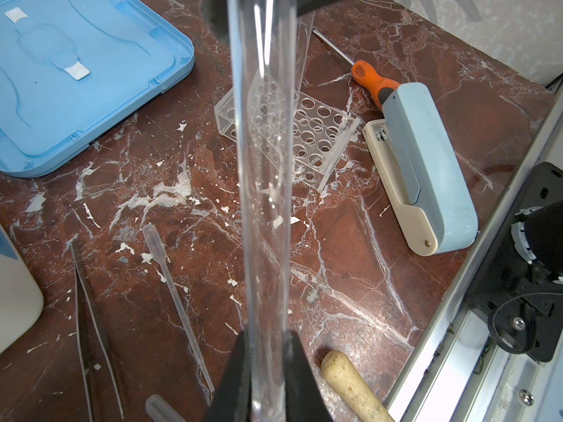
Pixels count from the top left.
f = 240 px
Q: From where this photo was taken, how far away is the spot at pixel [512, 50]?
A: The spot at pixel [512, 50] sits 408 mm from the camera.
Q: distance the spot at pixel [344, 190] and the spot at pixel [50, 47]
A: The distance of the spot at pixel [344, 190] from the spot at pixel [50, 47] is about 400 mm.
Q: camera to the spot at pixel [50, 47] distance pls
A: From the viewpoint of this photo, the spot at pixel [50, 47] is 284 mm away.
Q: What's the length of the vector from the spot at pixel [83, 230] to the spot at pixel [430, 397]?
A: In the real scene, the spot at pixel [83, 230] and the spot at pixel [430, 397] are separated by 330 mm, point to point.
